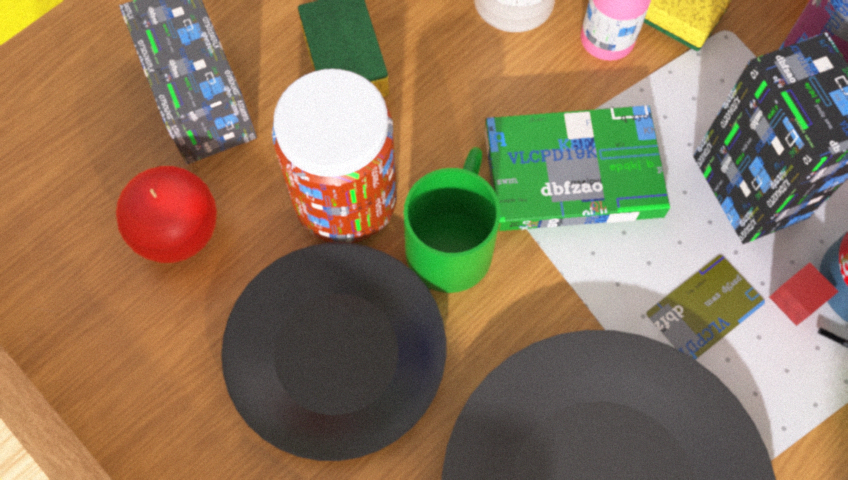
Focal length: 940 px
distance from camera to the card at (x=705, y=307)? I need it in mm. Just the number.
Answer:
772
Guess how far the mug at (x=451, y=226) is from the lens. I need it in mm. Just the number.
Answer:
796
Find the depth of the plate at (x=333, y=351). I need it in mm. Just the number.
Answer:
756
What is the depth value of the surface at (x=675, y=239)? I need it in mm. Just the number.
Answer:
795
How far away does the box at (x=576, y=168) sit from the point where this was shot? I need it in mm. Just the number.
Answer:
794
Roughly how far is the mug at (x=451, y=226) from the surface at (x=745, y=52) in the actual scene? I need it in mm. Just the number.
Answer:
322
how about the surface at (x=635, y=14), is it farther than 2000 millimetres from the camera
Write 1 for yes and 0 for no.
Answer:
0
